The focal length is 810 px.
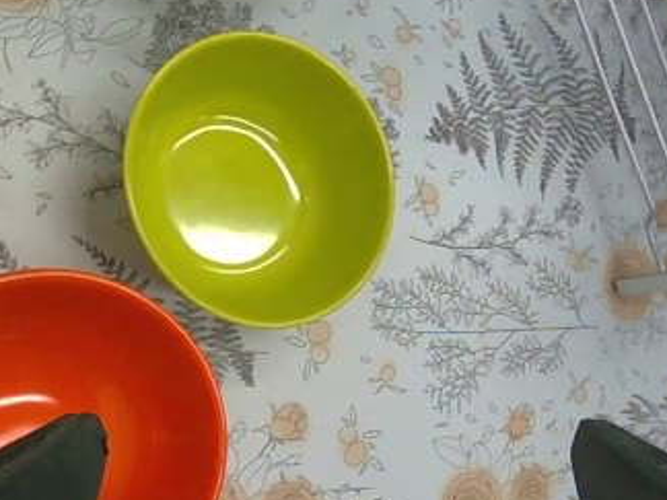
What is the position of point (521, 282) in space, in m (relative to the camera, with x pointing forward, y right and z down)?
(0.438, 0.102, 0.018)

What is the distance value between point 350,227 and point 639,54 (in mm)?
258

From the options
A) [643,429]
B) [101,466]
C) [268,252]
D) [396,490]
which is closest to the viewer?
[101,466]

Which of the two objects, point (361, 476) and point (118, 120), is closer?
point (118, 120)

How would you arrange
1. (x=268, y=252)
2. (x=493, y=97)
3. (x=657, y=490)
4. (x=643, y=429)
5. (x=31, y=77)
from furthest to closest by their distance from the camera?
(x=643, y=429), (x=493, y=97), (x=268, y=252), (x=31, y=77), (x=657, y=490)

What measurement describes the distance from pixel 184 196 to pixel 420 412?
15.8 centimetres

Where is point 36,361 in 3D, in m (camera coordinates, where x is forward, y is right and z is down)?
(0.284, -0.105, 0.039)

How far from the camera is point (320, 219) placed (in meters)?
0.358

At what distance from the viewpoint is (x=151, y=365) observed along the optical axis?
286 mm

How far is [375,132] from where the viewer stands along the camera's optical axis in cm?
33.9

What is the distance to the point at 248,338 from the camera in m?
0.356

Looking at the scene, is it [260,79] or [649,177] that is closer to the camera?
[260,79]

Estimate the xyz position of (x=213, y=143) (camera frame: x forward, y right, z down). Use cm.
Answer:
(34.7, -5.0, -4.4)

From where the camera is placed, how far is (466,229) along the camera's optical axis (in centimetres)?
42.2

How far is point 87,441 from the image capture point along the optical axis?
14.1 cm

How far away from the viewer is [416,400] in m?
0.397

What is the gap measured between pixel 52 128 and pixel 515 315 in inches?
9.83

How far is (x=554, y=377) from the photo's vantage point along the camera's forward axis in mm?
444

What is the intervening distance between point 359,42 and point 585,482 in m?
0.298

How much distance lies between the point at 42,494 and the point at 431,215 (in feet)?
1.025

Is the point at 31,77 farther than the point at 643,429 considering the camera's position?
No

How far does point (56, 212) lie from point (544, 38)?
28.5cm

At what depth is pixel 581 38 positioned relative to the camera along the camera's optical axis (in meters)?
0.476
